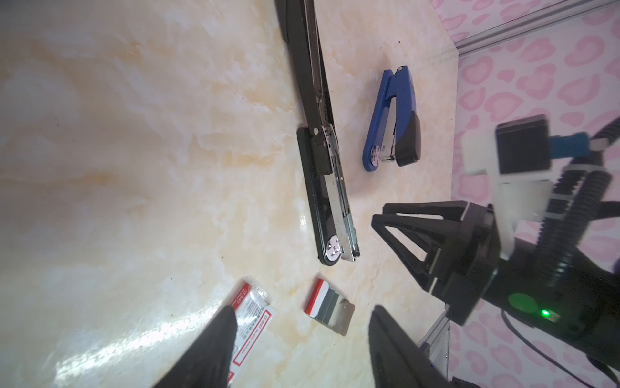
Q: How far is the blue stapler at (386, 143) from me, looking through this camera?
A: 35.1 cm
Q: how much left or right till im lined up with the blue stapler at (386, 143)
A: 14.1 cm to the right
